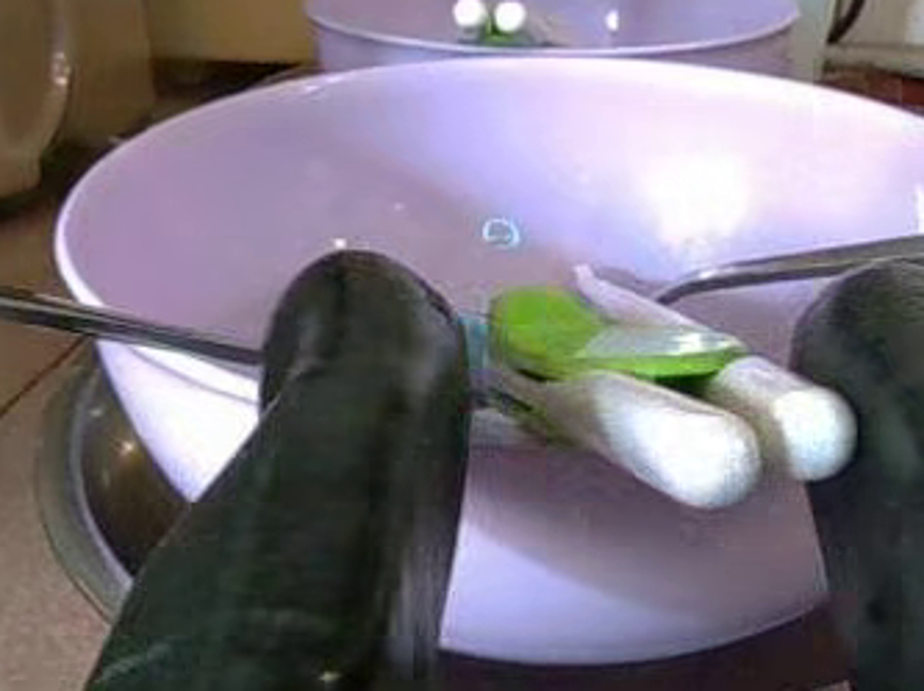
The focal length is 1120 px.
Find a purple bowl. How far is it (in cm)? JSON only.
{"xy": [606, 9], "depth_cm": 38.3}
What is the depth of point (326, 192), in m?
0.216
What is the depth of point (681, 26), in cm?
36.8
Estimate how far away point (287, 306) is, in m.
0.099
